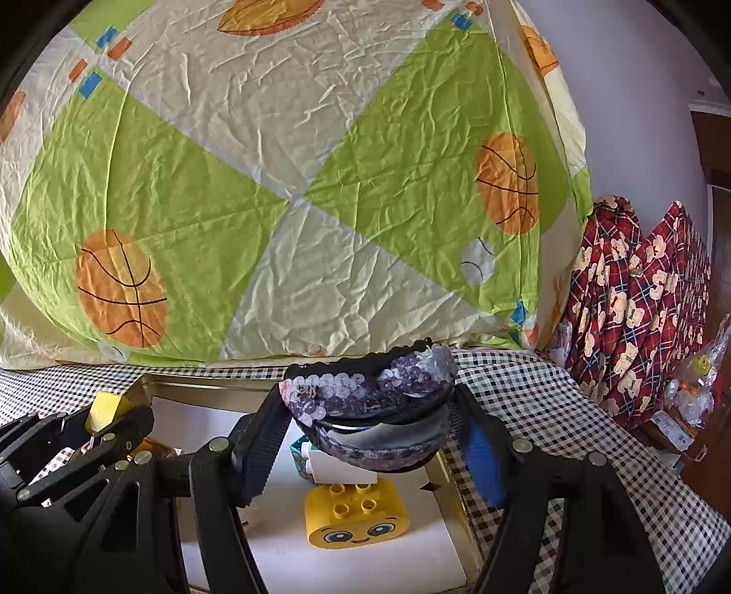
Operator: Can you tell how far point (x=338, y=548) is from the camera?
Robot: Approximately 132 mm.
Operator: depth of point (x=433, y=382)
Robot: It's roughly 98 mm from the lens.
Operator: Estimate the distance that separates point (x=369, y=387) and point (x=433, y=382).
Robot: Approximately 23 mm.
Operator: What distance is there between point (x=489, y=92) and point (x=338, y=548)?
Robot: I get 548 mm.
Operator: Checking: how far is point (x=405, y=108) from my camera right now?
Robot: Around 279 mm.
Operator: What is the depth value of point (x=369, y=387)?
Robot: Around 97 mm.
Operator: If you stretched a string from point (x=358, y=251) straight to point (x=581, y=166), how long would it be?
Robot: It comes to 460 mm.
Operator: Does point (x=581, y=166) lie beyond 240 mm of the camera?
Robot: yes
